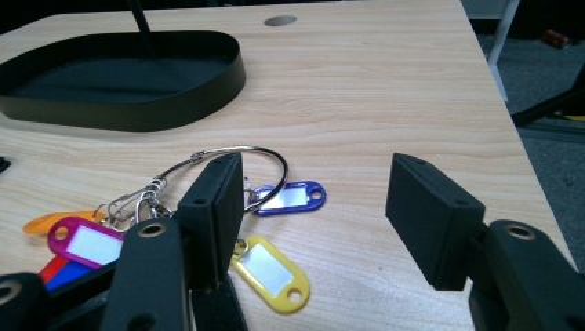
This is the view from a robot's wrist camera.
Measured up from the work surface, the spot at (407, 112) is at 0.0 inches.
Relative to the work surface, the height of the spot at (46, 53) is 0.8 inches.
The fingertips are 2.3 inches off the work surface.
